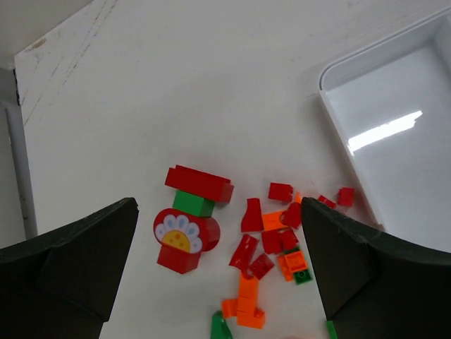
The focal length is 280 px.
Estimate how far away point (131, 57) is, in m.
0.359
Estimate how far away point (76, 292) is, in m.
0.093
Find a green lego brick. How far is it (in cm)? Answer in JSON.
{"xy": [198, 206], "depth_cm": 26.7}
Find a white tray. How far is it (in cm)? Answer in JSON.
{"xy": [385, 95], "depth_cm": 24.6}
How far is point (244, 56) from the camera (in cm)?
30.4
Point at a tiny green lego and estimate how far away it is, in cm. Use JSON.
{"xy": [303, 277], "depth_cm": 24.7}
